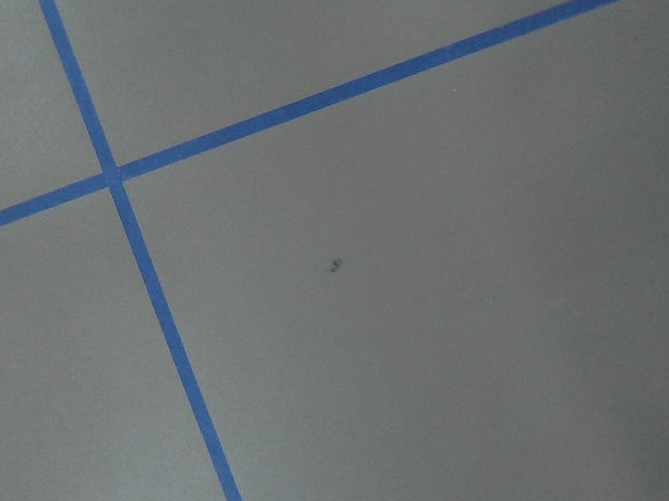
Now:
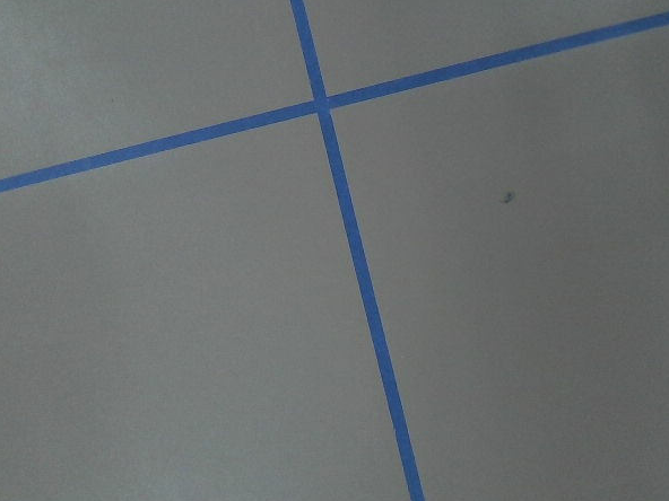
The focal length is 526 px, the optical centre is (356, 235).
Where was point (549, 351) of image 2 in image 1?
[395, 430]
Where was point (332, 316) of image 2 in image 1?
[155, 412]
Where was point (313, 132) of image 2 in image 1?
[105, 210]
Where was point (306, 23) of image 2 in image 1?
[83, 82]
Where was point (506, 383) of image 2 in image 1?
[351, 467]
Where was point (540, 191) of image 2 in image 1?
[370, 255]
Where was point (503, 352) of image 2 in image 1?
[345, 436]
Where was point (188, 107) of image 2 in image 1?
out of view
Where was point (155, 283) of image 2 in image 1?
out of view
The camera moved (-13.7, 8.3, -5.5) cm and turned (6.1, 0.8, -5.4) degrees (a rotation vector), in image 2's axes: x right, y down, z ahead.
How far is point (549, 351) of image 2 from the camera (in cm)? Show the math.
In image 1: (395, 430)
Lens distortion: small
Corrected for the turn = (395, 430) rotated by (-6.1, -0.8, 5.4) degrees = (367, 499)
Parallax in x = 367 − 549 = -182 px
Pixels from centre = 367 − 356 = 11 px
Depth = (focal length × move right − pixels from centre × move ahead) / parallax = (526 × (-13.7) − 11 × (-5.5)) / (-182) = (-7206.2 − (-60.5)) / (-182) = -7145.7 / (-182) = 39.3 cm
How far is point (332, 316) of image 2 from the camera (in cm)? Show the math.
In image 1: (155, 412)
Lens distortion: small
Corrected for the turn = (155, 412) rotated by (-6.1, -0.8, 5.4) degrees = (119, 457)
Parallax in x = 119 − 332 = -213 px
Pixels from centre = 119 − 356 = -237 px
Depth = (focal length × move right − pixels from centre × move ahead) / parallax = (526 × (-13.7) − (-237) × (-5.5)) / (-213) = (-7206.2 − 1303.5) / (-213) = -8509.7 / (-213) = 40.0 cm
